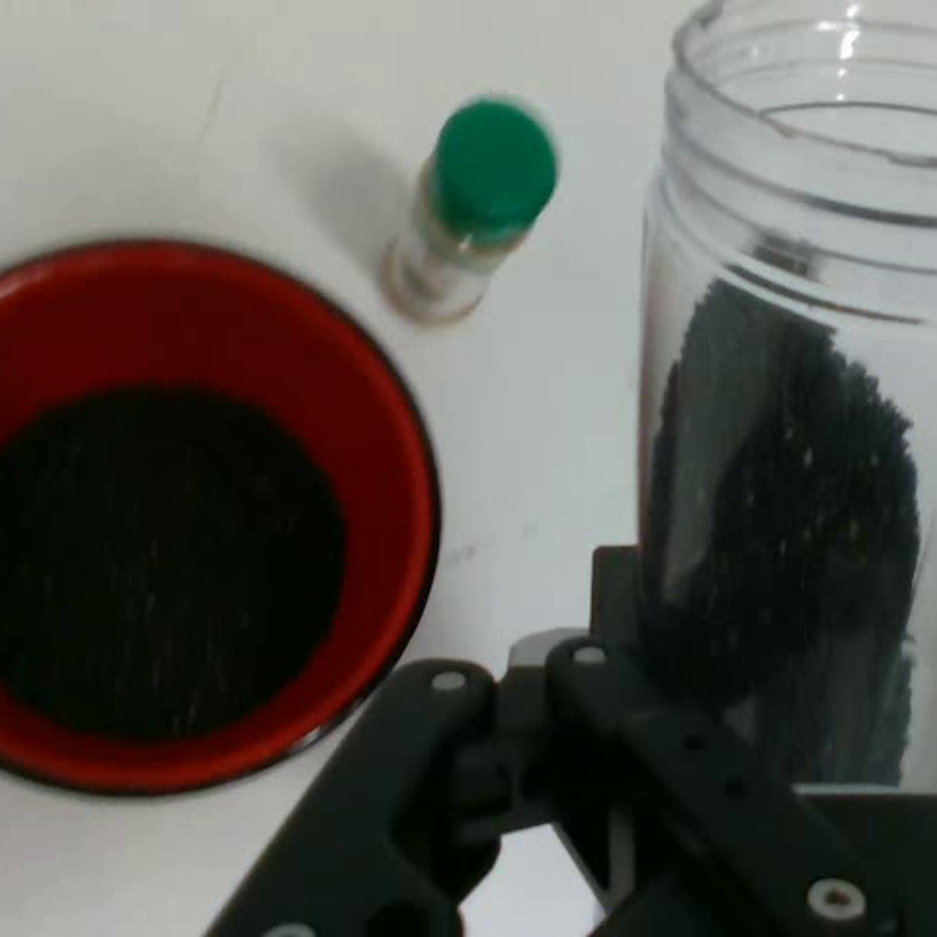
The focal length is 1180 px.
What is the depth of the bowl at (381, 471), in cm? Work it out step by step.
Real size ~ 15.7 cm
Edge pixels: (215, 248), (215, 783)
Size in the image = 783 - 248 = 535 px
Depth = focal length * real size / size in the image = 1180 * 15.7 / 535 = 34.6 cm
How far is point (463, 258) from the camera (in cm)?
37.2
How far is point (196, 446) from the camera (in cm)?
39.4
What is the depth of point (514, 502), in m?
0.442
